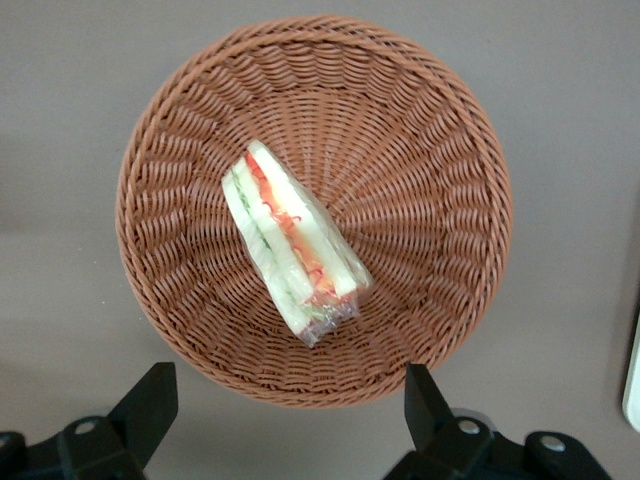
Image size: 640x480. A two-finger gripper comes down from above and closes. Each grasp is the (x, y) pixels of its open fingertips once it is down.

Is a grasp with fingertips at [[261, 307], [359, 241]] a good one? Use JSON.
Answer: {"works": true}

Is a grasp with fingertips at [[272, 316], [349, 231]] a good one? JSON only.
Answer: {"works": true}

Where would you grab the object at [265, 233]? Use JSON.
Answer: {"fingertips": [[246, 300], [361, 231]]}

